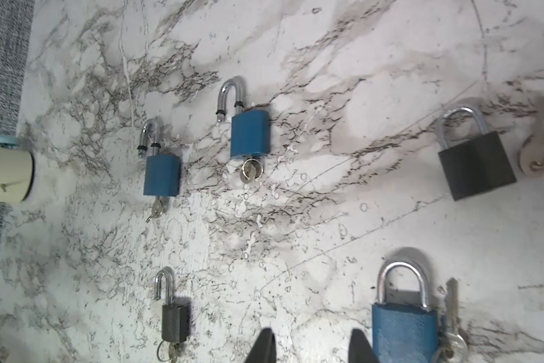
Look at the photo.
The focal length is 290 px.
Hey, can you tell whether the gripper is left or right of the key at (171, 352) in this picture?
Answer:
right
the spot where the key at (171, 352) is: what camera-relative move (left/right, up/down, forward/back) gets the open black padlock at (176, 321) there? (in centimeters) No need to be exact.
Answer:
left: 1 centimeter, down: 3 centimeters, forward: 1 centimeter
